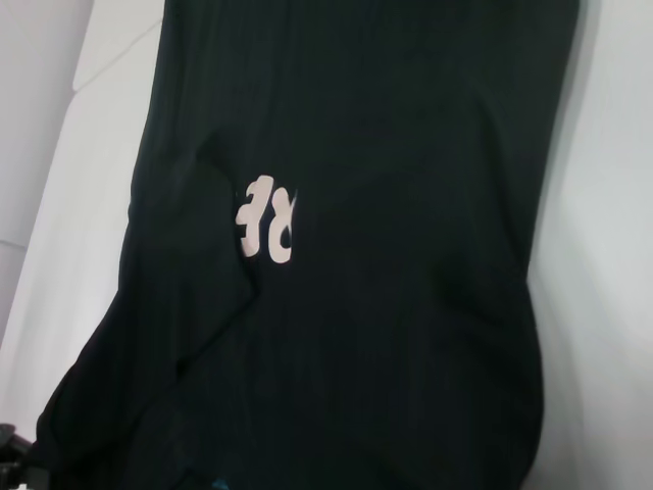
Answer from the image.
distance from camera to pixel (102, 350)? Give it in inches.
18.1 inches

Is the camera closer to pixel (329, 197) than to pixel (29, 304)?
Yes

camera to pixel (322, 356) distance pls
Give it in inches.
11.8 inches

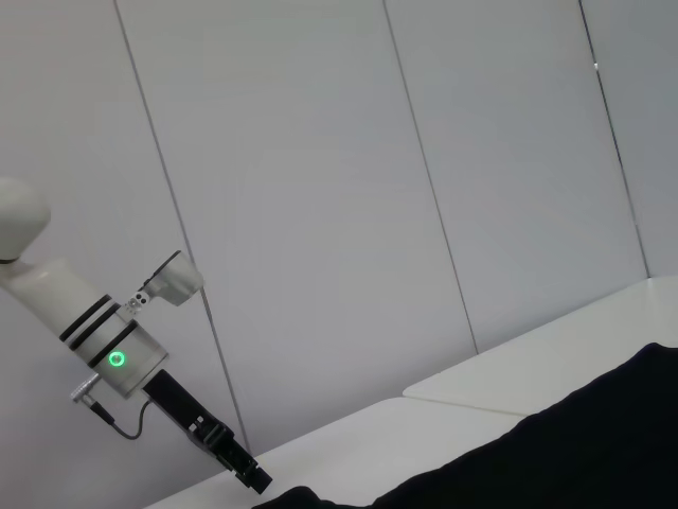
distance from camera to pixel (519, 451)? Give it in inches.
22.5 inches

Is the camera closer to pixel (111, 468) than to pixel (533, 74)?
Yes

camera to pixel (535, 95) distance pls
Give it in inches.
43.3 inches

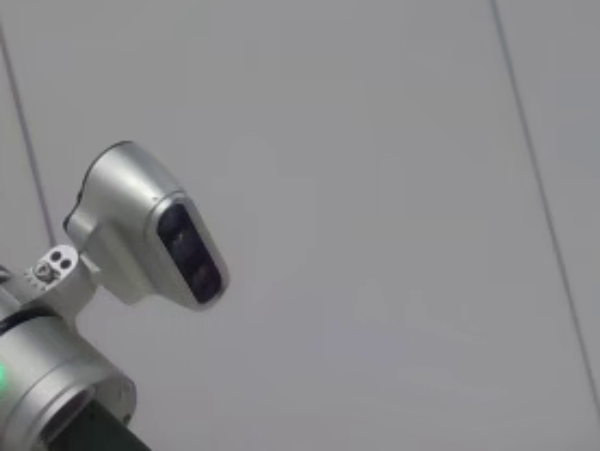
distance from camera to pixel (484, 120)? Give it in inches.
40.9 inches

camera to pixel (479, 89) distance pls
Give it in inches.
41.0 inches

